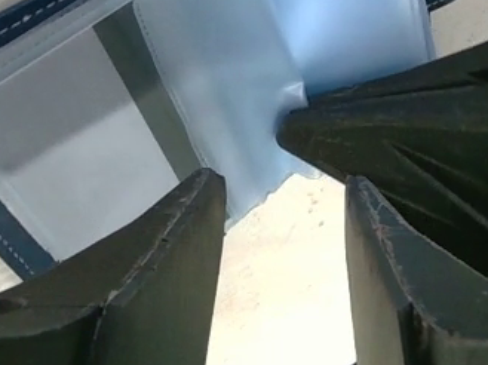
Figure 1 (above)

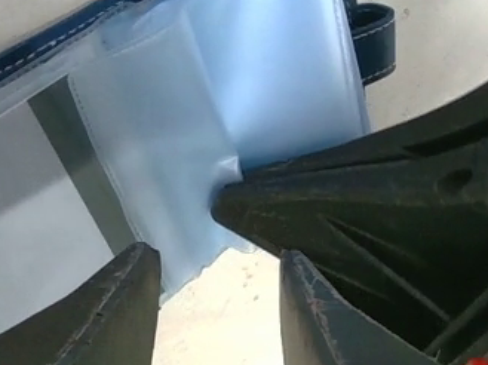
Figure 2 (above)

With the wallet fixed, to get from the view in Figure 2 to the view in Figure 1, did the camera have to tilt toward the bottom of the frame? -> yes
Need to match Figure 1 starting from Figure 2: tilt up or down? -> down
